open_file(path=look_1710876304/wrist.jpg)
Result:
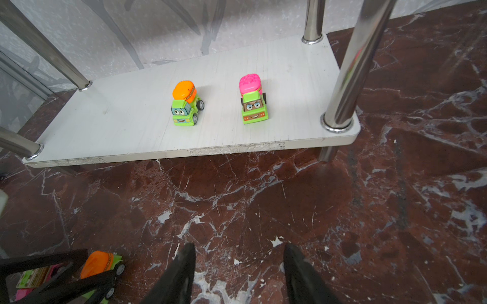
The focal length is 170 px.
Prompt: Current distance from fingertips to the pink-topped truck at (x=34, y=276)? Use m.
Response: approximately 0.289 m

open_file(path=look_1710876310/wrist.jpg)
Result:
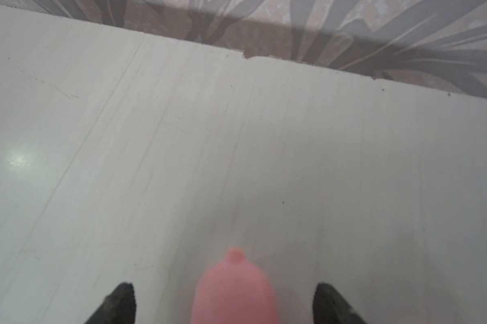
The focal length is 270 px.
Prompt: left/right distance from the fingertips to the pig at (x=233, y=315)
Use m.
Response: 0.005 m right

